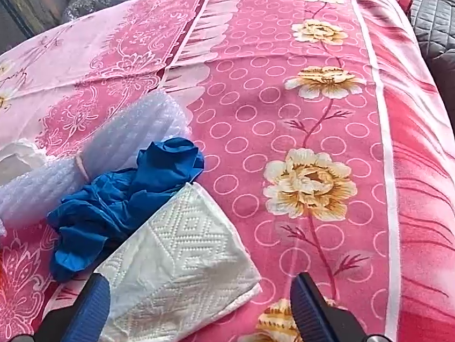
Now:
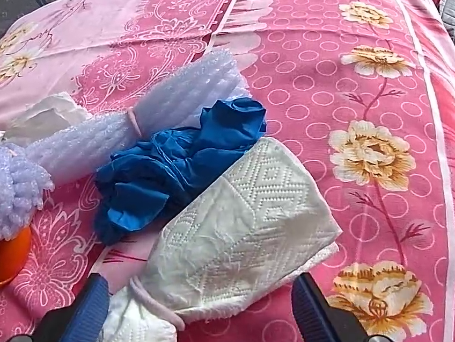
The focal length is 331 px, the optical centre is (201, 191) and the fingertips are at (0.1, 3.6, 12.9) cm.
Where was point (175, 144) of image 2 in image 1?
[112, 188]
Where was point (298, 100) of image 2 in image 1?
[238, 132]
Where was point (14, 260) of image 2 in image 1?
out of view
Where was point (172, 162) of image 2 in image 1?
[108, 206]
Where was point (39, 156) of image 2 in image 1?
[0, 202]
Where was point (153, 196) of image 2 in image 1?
[93, 238]
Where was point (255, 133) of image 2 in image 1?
[188, 171]
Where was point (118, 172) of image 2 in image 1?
[63, 217]
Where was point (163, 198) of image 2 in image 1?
[102, 240]
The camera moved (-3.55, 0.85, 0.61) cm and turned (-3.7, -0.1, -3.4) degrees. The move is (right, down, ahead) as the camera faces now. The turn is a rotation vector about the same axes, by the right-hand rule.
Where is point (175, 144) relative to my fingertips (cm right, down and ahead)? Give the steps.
Match in image 1: (112, 188)
Lens distortion: small
With the camera's turn undone = (112, 188) rotated by (3.7, 0.1, 3.4) degrees = (113, 161)
Disparity in x = 113 − 175 = -62 px
Pixels from centre = 113 − 201 = -88 px
Depth = (focal length × move right − pixels from centre × move ahead) ÷ disparity = (331 × (-3.55) − (-88) × 0.61) ÷ (-62) = (-1175.05 − (-53.68)) ÷ (-62) = -1121.37 ÷ (-62) = 18.1 cm
Right of the camera = (x − centre x) × depth ÷ focal length = (175 − 201) × 18.1 ÷ 331 = -1.4 cm
Down from the camera = (y − centre y) × depth ÷ focal length = (144 − 191) × 18.1 ÷ 331 = -2.6 cm
From the fingertips = (right, down, depth) − fingertips = (-1.4, -2.6, 18.1) − (0.1, 3.6, 12.9) = (-1.5, -6.2, 5.2) cm
Between the fingers? no
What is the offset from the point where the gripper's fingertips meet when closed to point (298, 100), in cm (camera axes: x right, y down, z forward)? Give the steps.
Match in image 1: (238, 132)
Lens distortion: too large to triangulate
Depth ≈ 20.1 cm
Right of the camera ≈ 6.2 cm
Down from the camera ≈ -5.9 cm
From the fingertips = (right, down, depth) − fingertips = (6.2, -5.9, 20.1) − (0.1, 3.6, 12.9) = (6.1, -9.5, 7.2) cm
Between the fingers? no
